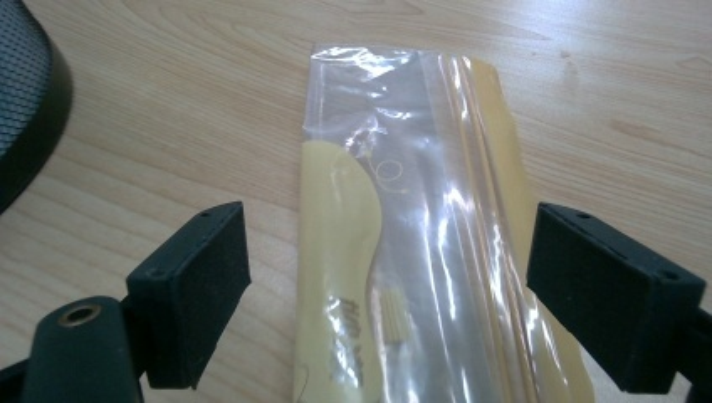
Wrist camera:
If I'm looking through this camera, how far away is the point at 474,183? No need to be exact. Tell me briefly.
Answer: Roughly 15 cm.
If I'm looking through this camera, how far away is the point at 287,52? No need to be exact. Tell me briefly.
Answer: Roughly 20 cm.
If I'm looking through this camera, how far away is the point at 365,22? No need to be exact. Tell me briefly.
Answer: Roughly 21 cm.
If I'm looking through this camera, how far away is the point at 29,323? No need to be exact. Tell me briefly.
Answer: Roughly 13 cm.
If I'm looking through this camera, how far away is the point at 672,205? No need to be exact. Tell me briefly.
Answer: Roughly 15 cm.
